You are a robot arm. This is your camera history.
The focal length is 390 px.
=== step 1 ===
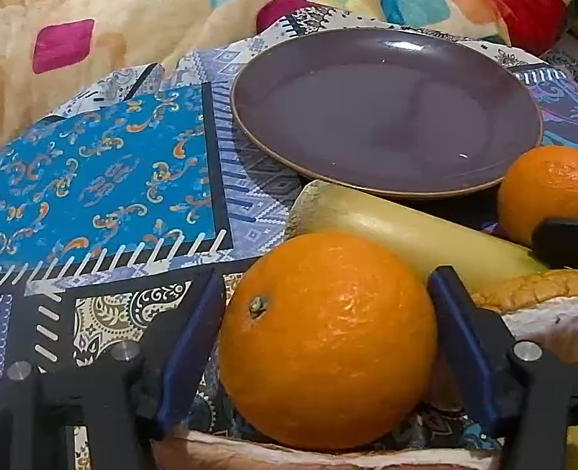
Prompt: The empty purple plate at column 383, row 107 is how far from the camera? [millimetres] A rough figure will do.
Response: Around 232 mm.

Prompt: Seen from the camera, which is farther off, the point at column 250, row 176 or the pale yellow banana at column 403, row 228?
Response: The point at column 250, row 176.

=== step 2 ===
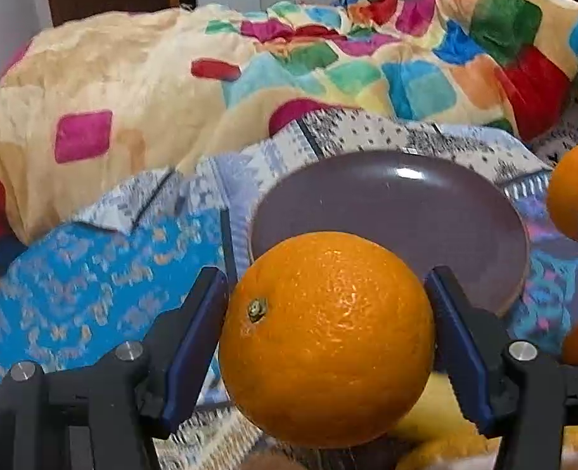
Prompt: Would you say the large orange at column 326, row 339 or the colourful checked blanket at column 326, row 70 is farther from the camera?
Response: The colourful checked blanket.

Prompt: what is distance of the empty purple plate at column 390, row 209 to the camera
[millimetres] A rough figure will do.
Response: Around 294 mm.

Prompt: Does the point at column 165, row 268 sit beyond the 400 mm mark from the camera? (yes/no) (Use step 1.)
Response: No.

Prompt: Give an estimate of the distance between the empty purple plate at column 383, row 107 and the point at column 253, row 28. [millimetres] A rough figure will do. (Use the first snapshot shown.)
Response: Around 237 mm.

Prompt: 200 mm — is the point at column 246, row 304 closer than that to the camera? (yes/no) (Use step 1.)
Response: Yes.

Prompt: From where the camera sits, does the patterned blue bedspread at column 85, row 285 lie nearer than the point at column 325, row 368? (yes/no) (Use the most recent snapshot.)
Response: No.

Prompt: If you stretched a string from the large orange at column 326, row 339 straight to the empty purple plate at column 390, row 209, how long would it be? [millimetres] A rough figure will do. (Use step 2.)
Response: Around 222 mm.

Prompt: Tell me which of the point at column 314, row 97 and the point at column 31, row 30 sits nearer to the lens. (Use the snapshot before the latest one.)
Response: The point at column 314, row 97.

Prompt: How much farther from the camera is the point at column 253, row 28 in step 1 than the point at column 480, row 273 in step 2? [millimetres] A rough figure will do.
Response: 153 mm.

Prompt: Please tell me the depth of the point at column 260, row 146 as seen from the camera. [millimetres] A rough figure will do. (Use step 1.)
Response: Around 185 mm.

